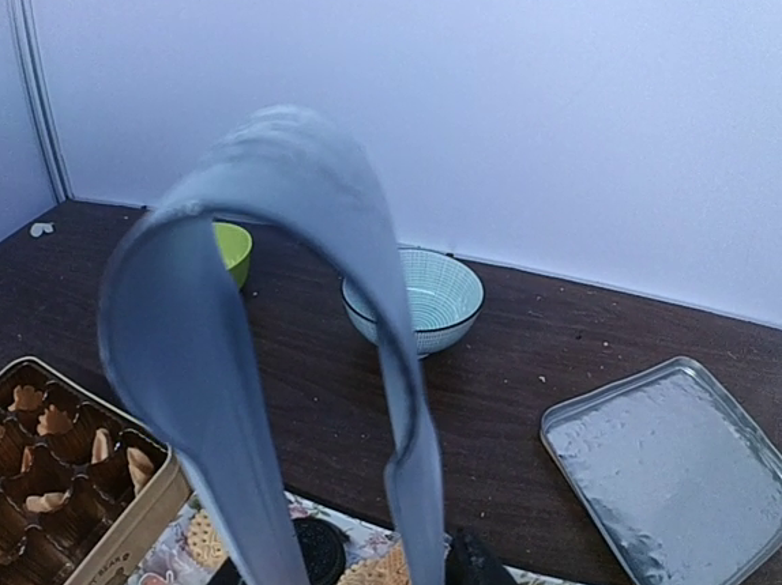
Question: If a pointer landed on the black cookie at [319, 551] when it was meant for the silver lid at [666, 476], which direction would correct it, left or right?
Answer: Right

Question: Is the silver lid at [666, 476] most distant from the right or left edge of the photo?
Answer: Left

